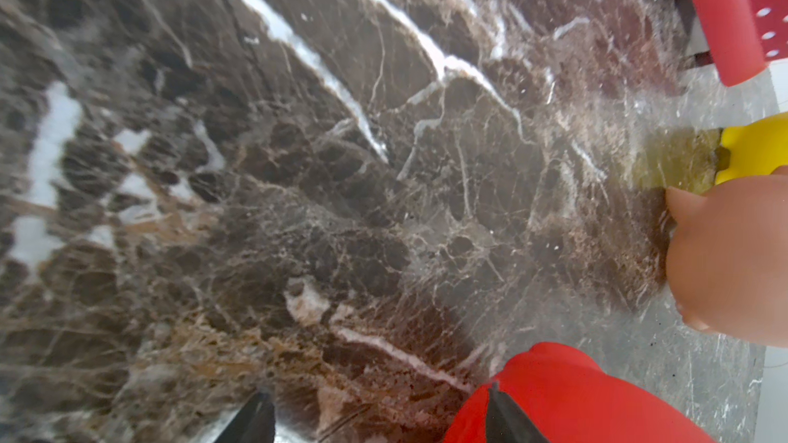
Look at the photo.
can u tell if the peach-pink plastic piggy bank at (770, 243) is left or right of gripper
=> Looks like right.
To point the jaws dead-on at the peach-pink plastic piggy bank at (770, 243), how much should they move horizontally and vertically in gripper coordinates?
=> It's 251 mm right and 23 mm down.
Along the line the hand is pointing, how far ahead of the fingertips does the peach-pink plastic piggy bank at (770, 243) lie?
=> I'd say 125 mm.
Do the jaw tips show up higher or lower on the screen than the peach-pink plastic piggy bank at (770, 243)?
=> In the picture, the jaw tips appear lower than the peach-pink plastic piggy bank at (770, 243).
